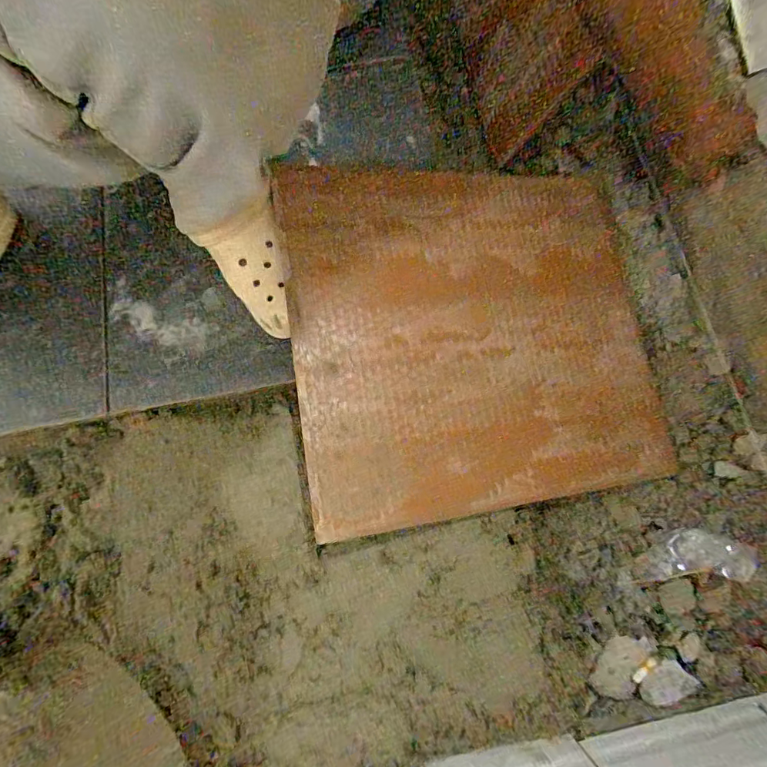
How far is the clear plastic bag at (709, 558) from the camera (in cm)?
47.0
